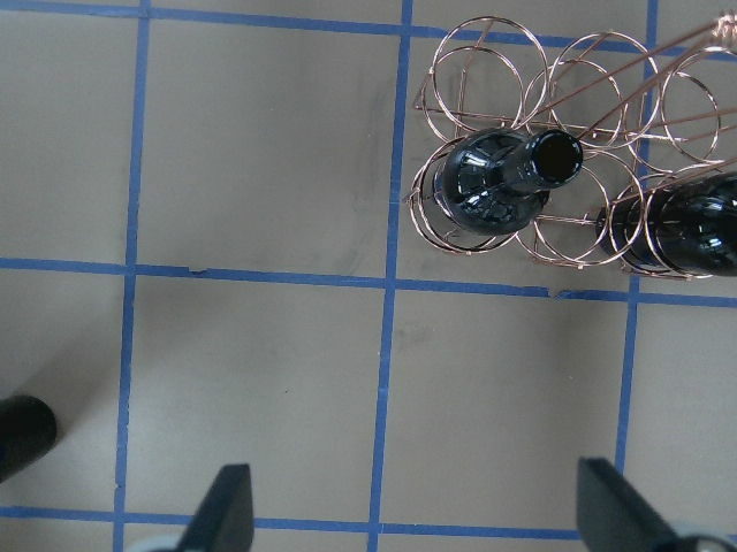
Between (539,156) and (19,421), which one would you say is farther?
(19,421)

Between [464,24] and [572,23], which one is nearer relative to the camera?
[464,24]

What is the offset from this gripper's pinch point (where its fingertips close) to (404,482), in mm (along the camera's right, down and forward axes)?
(21, 143, 360)

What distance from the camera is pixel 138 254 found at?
50.1 cm

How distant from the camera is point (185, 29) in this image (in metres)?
0.49

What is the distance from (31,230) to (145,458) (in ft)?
0.79

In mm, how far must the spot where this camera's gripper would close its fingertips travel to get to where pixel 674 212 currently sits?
326

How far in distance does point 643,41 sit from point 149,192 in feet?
1.60

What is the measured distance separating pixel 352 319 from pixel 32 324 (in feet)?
0.98

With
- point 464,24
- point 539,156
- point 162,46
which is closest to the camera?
point 539,156

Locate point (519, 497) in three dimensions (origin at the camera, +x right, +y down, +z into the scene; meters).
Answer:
(0.146, 0.218, 0.525)

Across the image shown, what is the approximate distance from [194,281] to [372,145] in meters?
0.21

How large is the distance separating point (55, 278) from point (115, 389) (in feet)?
0.39

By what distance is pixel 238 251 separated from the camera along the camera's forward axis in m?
0.50

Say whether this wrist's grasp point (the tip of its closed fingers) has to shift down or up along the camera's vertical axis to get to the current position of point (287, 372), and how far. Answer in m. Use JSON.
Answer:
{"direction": "down", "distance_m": 0.034}

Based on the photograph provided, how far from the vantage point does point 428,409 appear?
51.8 cm

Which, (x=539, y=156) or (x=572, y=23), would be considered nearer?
(x=539, y=156)

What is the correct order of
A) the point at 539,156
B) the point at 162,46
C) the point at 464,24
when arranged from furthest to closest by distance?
the point at 162,46 → the point at 464,24 → the point at 539,156

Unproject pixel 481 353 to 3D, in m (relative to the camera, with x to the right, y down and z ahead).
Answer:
(0.107, 0.075, 0.517)

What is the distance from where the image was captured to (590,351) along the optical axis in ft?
1.71

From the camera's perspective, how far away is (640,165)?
1.684ft

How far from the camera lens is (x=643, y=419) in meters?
0.53

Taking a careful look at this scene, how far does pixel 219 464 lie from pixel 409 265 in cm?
26.4

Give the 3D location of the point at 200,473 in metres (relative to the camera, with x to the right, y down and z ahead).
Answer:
(-0.163, 0.189, 0.513)

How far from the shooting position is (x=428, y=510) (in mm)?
523

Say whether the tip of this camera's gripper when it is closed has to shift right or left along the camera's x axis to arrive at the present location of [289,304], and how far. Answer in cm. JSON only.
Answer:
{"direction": "left", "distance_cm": 8.9}

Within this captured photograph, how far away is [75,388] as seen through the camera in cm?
50.5
